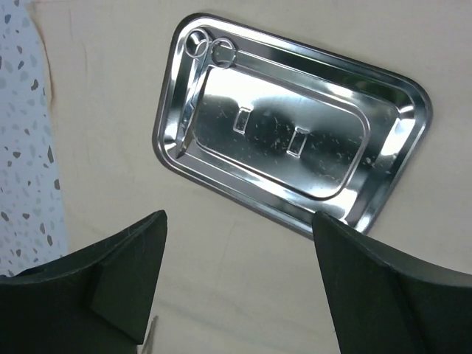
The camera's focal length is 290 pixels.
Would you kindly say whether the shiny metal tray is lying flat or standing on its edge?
Lying flat
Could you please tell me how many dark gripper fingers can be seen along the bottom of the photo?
There are two dark gripper fingers.
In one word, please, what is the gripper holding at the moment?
Nothing
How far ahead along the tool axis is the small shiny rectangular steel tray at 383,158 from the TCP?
approximately 9.5 centimeters
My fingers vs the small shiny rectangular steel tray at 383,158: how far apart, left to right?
right: 12.5 centimeters
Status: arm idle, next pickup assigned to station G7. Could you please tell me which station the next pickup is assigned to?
The next pickup is assigned to station G7.
